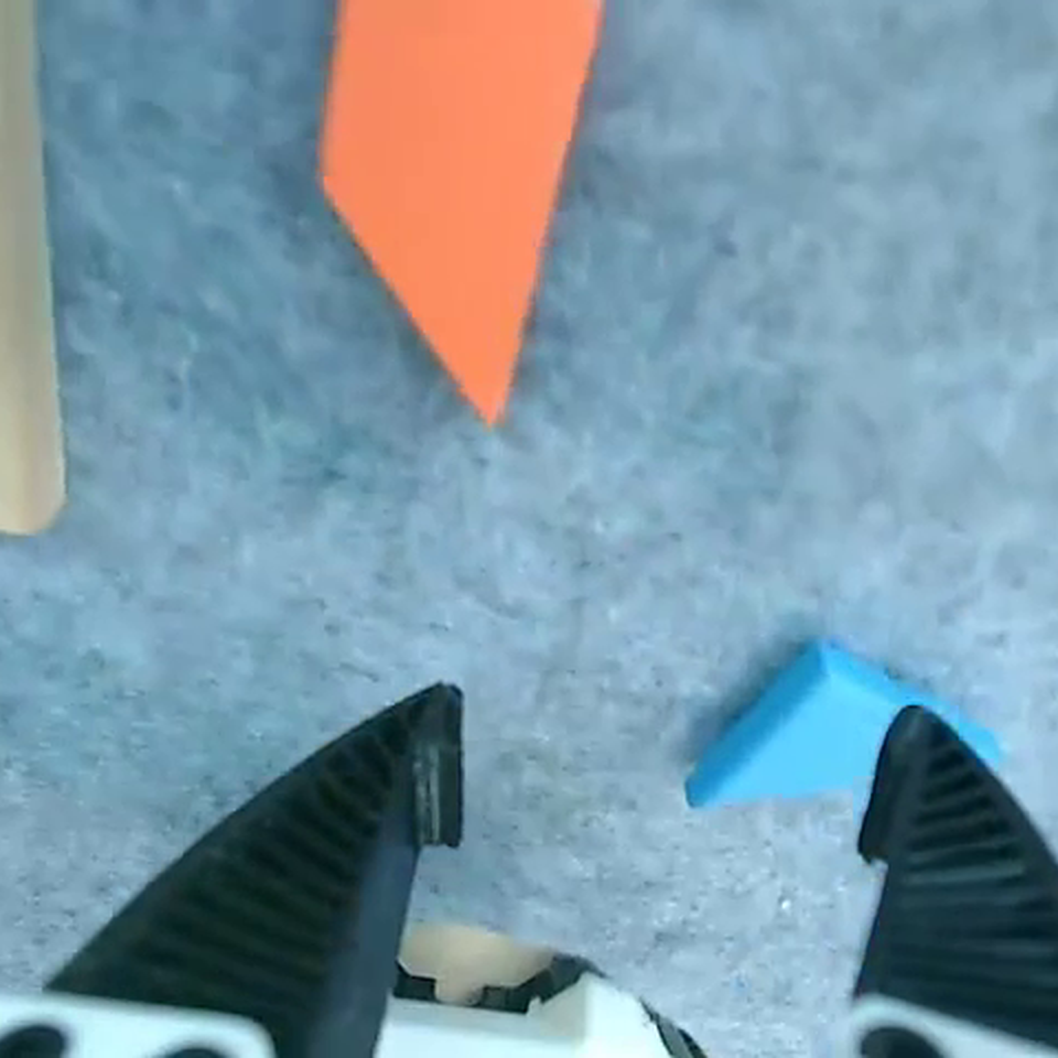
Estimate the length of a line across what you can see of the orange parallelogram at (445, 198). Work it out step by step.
Real size ≈ 2.5 cm
Edge pixels: (324, 183), (551, 212)
Size in pixels = √((551 - 324)² + (212 - 183)²) = 229 px
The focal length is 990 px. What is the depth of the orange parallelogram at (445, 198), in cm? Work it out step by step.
Depth = focal length × real size / size in pixels = 990 × 2.5 / 229 = 10.8 cm
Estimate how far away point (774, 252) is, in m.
0.117
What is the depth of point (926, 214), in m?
0.113
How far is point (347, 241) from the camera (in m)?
0.119
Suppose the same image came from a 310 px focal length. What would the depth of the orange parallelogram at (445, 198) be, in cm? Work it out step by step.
Depth = focal length × real size / size in pixels = 310 × 2.5 / 229 = 3.4 cm
